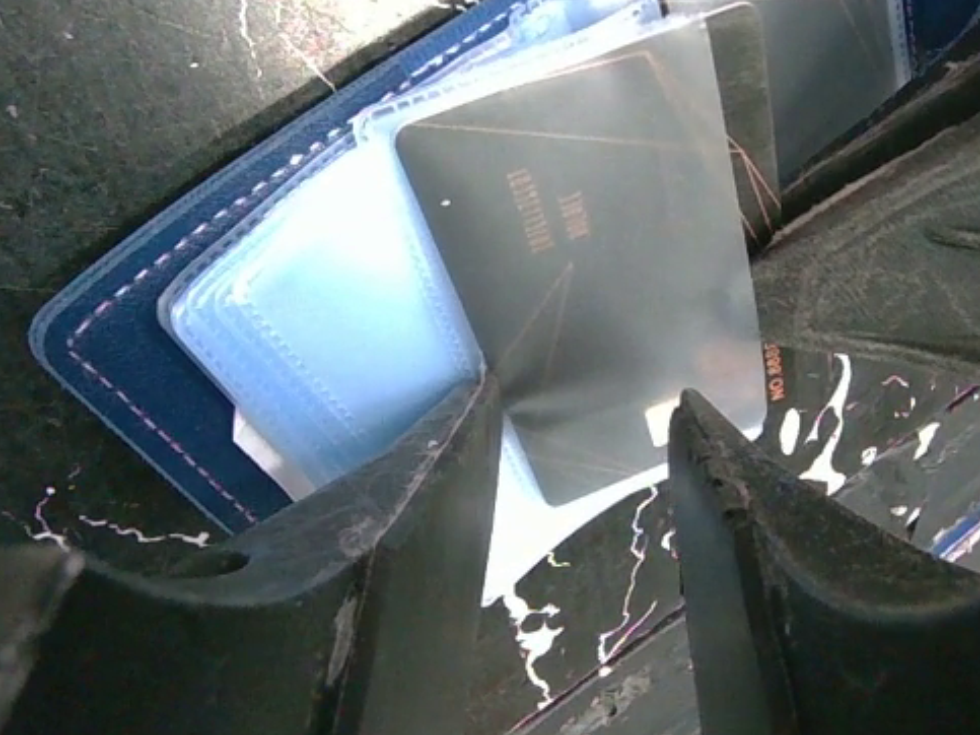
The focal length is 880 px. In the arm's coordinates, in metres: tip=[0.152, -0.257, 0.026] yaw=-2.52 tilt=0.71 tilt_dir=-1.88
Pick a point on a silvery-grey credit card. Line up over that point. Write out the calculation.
Silvery-grey credit card: pixel (577, 206)
Spot straight below the gripper: (574, 399)
Error right in the image ≈ 0.000 m
Error up in the image ≈ 0.036 m
Image right, in the arm's axes = (cos(yaw), sin(yaw)) = (cos(-2.52), sin(-2.52)) = (-0.813, -0.582)
Image up, in the arm's axes = (-sin(yaw), cos(yaw)) = (0.582, -0.813)
Move = error right × image right + error up × image up = 0.000 × (-0.813, -0.582) + 0.036 × (0.582, -0.813) = (0.021, -0.029) m
Goal = tip + move = (0.152, -0.257) + (0.021, -0.029) = (0.173, -0.286) m
Distance to move = √(0.021² + (-0.029)²) = 0.036 m
Lined up already (within 0.02 m)? 0.036 ≥ 0.02, so no
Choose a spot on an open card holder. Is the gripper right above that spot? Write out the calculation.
Open card holder: pixel (120, 338)
Spot straight below the gripper: (574, 399)
Error right in the image ≈ -0.063 m
Error up in the image ≈ 0.029 m
Image right, in the arm's axes = (cos(yaw), sin(yaw)) = (cos(-2.52), sin(-2.52)) = (-0.813, -0.582)
Image up, in the arm's axes = (-sin(yaw), cos(yaw)) = (0.582, -0.813)
Move = error right × image right + error up × image up = -0.063 × (-0.813, -0.582) + 0.029 × (0.582, -0.813) = (0.068, 0.013) m
Goal = tip + move = (0.152, -0.257) + (0.068, 0.013) = (0.220, -0.244) m
Distance to move = √(0.068² + 0.013²) = 0.069 m
Lined up (within 0.02 m)? 0.069 ≥ 0.02, so no
